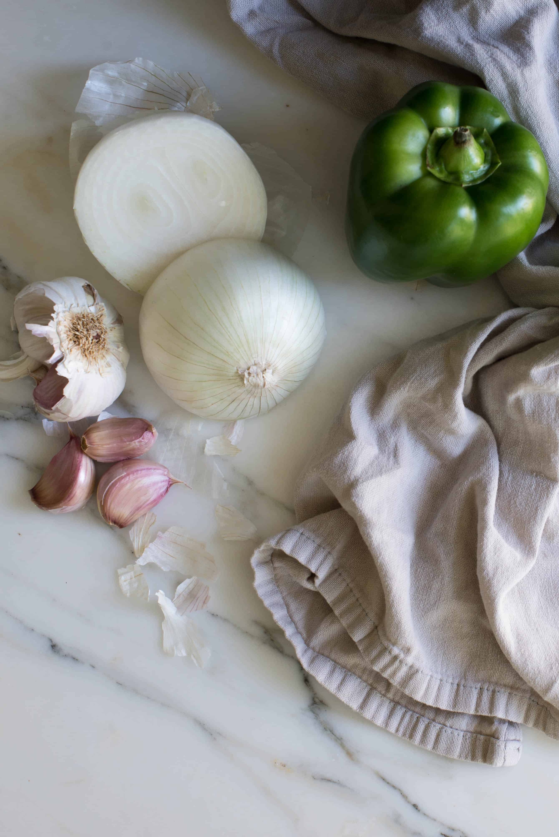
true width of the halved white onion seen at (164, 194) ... 0.082 m
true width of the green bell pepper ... 0.091 m
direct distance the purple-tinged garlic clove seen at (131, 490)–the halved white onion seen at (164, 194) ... 0.137 m
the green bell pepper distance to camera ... 0.405 m
